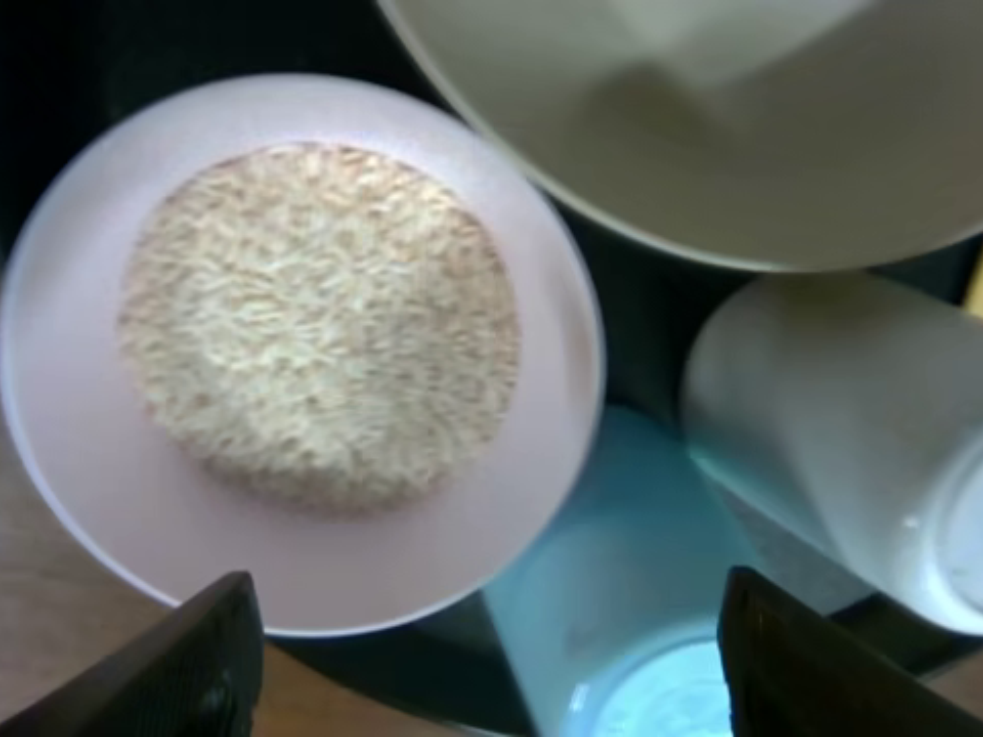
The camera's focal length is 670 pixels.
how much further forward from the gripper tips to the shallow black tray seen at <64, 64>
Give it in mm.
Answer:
94 millimetres.
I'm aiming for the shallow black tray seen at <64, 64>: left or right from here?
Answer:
Left.
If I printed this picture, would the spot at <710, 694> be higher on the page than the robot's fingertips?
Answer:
No.
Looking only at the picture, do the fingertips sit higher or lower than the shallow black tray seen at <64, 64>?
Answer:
Lower.
